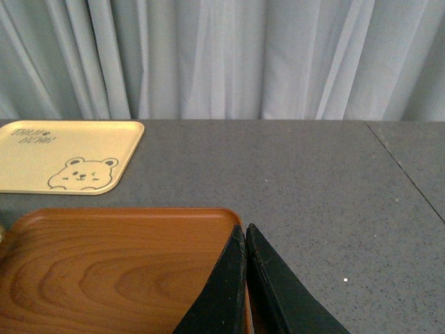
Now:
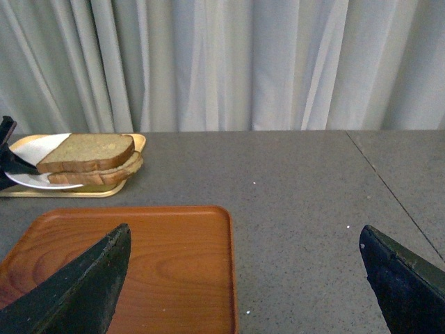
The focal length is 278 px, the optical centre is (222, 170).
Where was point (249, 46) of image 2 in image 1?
[263, 24]
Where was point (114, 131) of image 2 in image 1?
[109, 117]
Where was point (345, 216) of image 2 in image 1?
[372, 223]
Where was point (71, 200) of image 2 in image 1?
[58, 197]
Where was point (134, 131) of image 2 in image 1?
[132, 117]
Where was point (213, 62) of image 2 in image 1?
[221, 41]
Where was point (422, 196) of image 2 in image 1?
out of view
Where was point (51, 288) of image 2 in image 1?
on the gripper
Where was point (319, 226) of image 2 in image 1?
[342, 234]
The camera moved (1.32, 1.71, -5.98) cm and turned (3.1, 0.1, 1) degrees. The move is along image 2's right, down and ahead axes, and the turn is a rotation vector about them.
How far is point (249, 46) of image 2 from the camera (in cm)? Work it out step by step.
Same point in image 1: (263, 24)
Lens distortion: small
Without the rotation = (263, 24) rotated by (-3.1, -0.1, -1) degrees = (259, 42)
Shift in x = 259 - 249 = 10 px
Pixels from centre = 259 - 222 = 37 px
Depth = (focal length * move right - pixels from centre * move ahead) / shift = (278 * 1.32 - 37 * (-5.98)) / 10 = (366.96 - (-221.26)) / 10 = 588.22 / 10 = 58.8 cm
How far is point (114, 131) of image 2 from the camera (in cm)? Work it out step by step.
Same point in image 1: (109, 117)
Lens distortion: small
Without the rotation = (109, 117) rotated by (-3.1, -0.1, -1) degrees = (109, 134)
Shift in x = 109 - 114 = -5 px, too small to triangulate
Estimated depth ~ 70.1 cm
